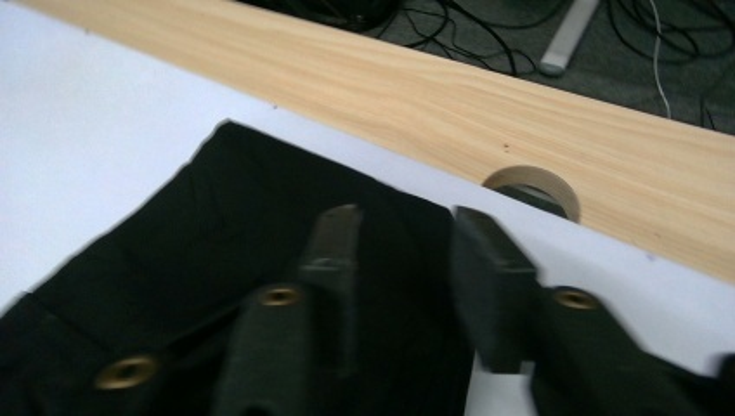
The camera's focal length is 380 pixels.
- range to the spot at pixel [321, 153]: 0.198 m
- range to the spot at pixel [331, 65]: 0.267 m
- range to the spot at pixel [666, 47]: 1.069 m
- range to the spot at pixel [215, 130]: 0.195 m
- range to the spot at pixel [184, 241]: 0.170 m
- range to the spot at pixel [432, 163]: 0.210 m
